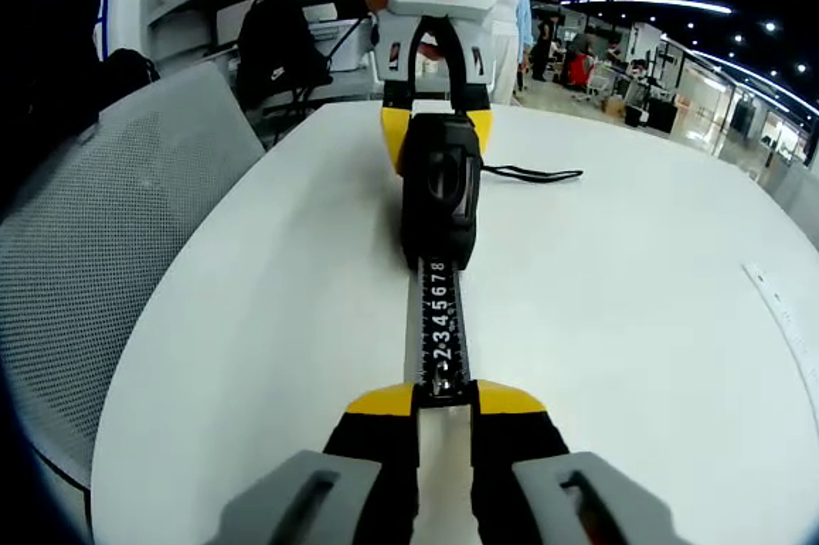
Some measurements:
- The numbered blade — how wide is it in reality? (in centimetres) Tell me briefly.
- From the image, the width of the numbered blade is estimated at 2.1 cm.
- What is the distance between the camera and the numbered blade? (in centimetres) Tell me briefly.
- The estimated depth of the numbered blade from the camera is 12.9 cm.
